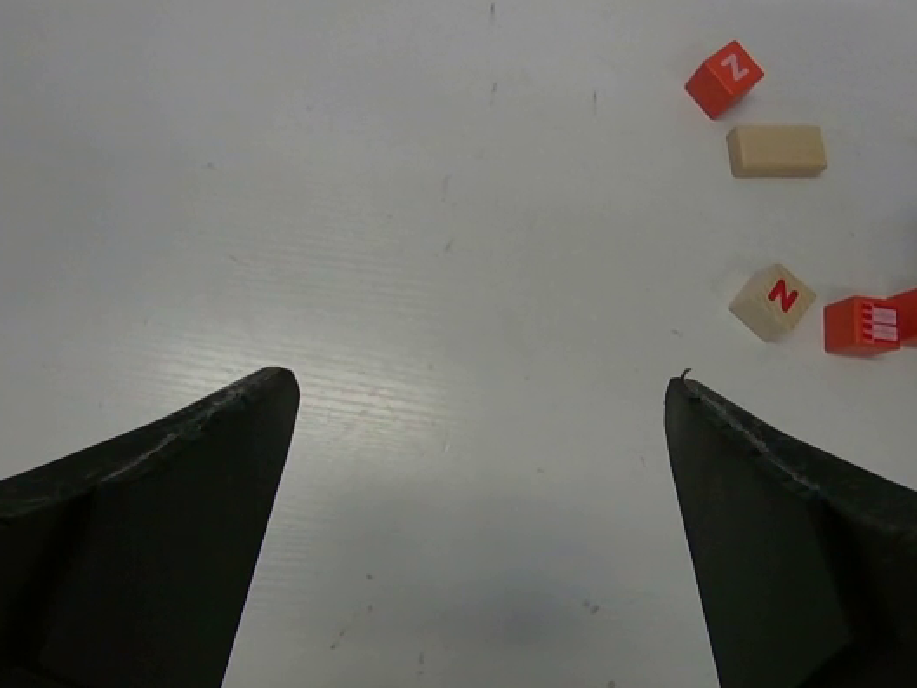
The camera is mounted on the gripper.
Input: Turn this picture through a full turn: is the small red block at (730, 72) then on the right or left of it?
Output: right
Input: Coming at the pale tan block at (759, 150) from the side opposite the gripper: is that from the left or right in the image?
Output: right
